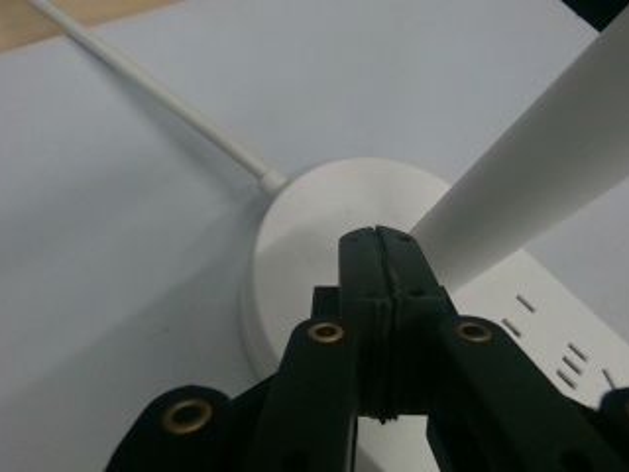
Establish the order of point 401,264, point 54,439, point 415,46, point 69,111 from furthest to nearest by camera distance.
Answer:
point 415,46
point 69,111
point 54,439
point 401,264

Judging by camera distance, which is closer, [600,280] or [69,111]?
[69,111]

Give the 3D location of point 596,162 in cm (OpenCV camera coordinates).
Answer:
(4.9, -1.3, 7.1)

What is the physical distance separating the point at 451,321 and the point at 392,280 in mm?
13

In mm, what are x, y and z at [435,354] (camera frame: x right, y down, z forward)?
(21, 20, 71)

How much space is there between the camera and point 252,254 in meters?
0.129

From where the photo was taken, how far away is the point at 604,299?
201 mm

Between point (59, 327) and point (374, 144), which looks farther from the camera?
point (374, 144)

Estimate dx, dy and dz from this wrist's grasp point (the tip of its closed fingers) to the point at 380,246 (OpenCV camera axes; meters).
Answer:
(0.000, -0.005, -0.019)

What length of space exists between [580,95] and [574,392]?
0.359 feet

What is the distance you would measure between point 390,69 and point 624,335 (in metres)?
0.180

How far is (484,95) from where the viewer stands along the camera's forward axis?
25.1cm

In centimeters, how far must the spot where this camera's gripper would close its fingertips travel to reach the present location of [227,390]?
6.3

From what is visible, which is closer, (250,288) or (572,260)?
(250,288)

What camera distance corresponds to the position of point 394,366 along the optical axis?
0.077 m

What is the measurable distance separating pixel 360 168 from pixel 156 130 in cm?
8.4

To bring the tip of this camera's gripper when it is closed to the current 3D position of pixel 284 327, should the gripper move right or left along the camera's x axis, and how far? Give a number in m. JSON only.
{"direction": "left", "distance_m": 0.023}

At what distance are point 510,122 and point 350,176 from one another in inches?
5.77

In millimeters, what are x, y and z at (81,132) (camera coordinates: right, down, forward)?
(-88, -39, 165)

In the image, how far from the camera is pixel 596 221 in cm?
22.7

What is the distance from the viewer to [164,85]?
17.6 centimetres

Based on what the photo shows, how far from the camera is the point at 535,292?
15.1 cm

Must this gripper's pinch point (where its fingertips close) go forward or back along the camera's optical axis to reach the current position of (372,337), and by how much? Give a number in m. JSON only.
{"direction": "back", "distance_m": 0.037}

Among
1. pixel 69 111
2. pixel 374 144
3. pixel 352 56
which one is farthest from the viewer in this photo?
pixel 352 56

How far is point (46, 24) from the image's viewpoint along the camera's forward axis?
208 mm

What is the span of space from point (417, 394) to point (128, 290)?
0.340 feet

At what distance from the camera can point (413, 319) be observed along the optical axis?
0.074 metres
